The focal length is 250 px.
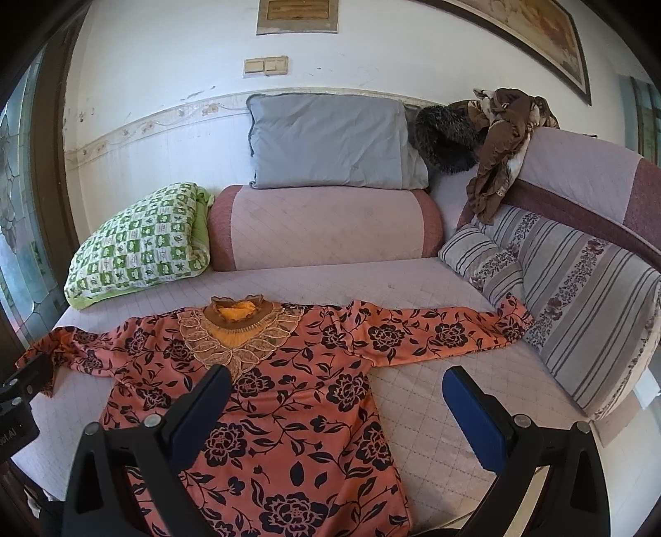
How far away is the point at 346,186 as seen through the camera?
837 millimetres

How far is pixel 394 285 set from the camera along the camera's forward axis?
671mm

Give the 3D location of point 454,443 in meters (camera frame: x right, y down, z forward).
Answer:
(0.170, 0.221, 0.282)

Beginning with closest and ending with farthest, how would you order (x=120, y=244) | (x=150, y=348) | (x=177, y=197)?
(x=150, y=348)
(x=120, y=244)
(x=177, y=197)

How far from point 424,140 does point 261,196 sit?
65.8 cm

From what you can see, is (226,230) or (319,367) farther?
(226,230)

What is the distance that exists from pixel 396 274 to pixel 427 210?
0.312m

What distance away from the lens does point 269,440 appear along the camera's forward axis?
290 mm

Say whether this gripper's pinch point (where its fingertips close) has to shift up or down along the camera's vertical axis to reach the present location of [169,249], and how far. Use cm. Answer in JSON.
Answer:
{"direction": "up", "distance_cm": 14.2}

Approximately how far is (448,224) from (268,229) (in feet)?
2.118

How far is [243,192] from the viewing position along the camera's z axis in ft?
2.590

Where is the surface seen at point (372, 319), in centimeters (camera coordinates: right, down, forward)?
(7.6, 6.4, 51.3)

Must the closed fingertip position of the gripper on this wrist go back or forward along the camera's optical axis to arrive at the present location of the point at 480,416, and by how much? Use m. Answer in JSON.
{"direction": "back", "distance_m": 0.057}

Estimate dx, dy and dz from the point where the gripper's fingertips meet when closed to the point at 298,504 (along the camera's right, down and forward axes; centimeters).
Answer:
(-4.3, 21.8, 8.7)

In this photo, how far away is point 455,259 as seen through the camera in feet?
2.442

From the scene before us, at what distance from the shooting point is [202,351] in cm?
42.8

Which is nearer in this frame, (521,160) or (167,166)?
(521,160)

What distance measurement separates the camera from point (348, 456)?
277mm

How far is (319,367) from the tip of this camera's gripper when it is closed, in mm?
303

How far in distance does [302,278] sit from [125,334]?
488mm

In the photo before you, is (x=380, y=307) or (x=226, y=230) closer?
(x=380, y=307)

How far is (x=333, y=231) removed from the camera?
777 millimetres

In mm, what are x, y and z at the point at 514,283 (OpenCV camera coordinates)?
(478, -14, 552)

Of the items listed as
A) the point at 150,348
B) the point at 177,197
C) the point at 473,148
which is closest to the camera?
the point at 150,348

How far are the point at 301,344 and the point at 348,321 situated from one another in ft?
0.362

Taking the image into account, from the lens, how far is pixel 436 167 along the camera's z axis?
88.3cm

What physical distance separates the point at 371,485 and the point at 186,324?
47.2 centimetres
